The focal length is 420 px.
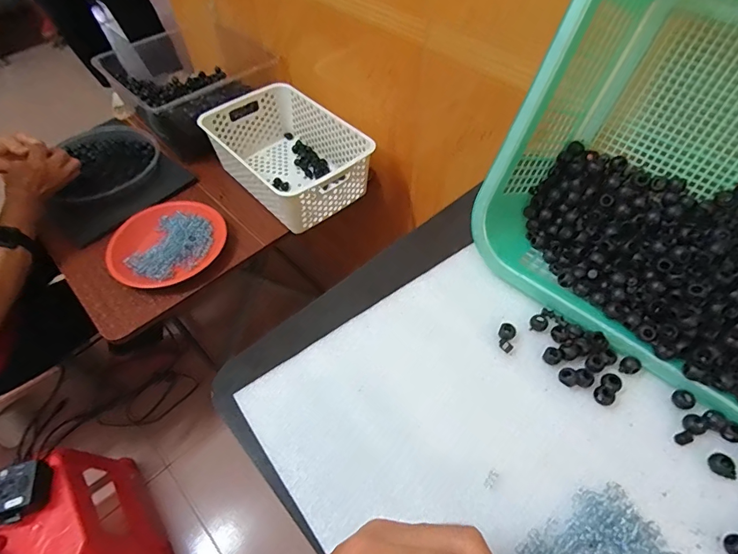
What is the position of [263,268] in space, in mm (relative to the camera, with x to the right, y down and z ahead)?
(-299, -25, 1192)

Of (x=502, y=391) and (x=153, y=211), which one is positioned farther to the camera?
(x=153, y=211)

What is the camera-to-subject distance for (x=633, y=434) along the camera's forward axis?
0.335 metres

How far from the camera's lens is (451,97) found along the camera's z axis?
0.752m

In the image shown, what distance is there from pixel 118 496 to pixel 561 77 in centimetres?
123.3

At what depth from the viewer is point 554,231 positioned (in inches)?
17.29

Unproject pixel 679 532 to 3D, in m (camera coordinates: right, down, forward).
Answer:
(0.217, 0.178, 0.295)

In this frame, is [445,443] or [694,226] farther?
[694,226]

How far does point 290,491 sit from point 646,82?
0.467 m

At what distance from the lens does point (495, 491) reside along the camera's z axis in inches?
12.27

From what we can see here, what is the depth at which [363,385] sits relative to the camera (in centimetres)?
36.5

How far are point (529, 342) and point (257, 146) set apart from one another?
0.764 m

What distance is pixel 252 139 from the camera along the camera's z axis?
927 mm

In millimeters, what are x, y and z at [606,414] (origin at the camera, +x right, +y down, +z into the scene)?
(194, 112, 346)

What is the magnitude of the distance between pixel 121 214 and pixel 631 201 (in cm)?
82.5

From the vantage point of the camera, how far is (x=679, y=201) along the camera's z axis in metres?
0.387

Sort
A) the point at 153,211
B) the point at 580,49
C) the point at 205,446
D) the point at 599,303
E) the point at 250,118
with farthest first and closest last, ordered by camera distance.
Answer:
the point at 205,446 > the point at 250,118 > the point at 153,211 > the point at 599,303 > the point at 580,49

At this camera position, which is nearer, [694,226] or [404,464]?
[404,464]

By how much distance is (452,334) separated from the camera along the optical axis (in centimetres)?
39.5

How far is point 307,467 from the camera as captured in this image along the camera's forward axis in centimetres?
32.5

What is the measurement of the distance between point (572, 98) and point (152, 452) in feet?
3.944

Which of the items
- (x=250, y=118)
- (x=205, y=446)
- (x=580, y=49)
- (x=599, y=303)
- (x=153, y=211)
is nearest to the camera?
(x=580, y=49)

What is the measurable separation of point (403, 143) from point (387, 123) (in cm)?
4.9
